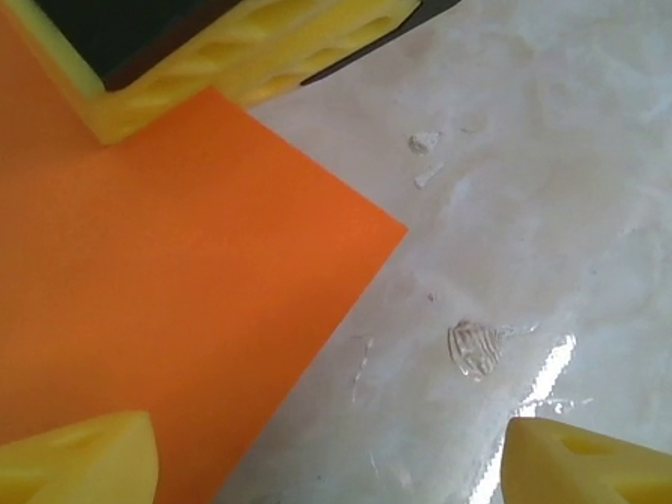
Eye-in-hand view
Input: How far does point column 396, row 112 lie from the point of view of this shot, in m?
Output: 0.166 m
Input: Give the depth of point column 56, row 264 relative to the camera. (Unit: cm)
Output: 13.3 cm
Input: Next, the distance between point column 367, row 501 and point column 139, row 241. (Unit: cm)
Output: 7.9 cm
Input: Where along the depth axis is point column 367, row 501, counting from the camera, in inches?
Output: 5.4 in
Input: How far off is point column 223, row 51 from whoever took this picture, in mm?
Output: 93 mm
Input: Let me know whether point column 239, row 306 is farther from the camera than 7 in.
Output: nope
